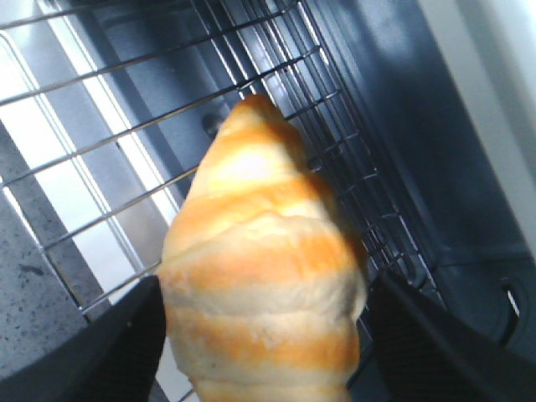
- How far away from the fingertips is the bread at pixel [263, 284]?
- around 9 millimeters
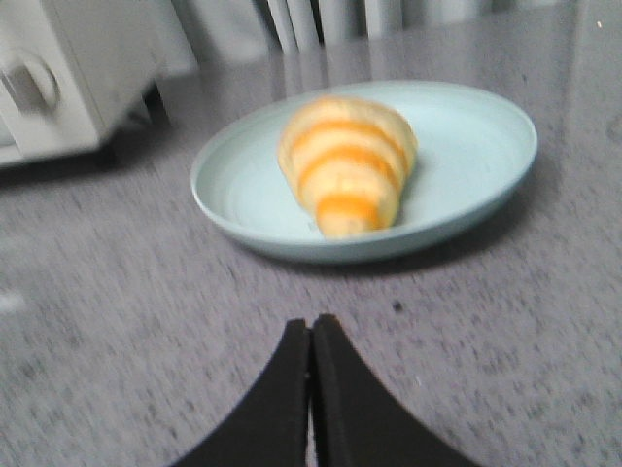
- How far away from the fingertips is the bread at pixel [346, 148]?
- around 152 millimeters
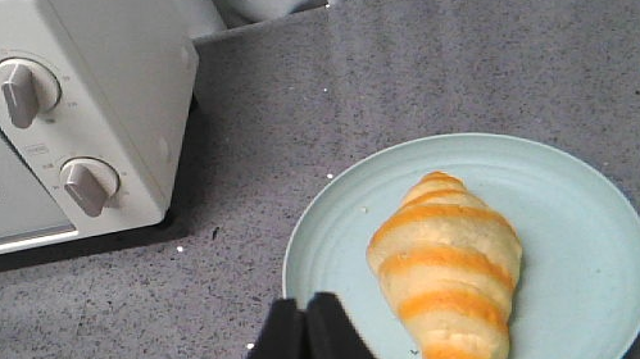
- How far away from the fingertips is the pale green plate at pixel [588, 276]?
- around 278 millimeters
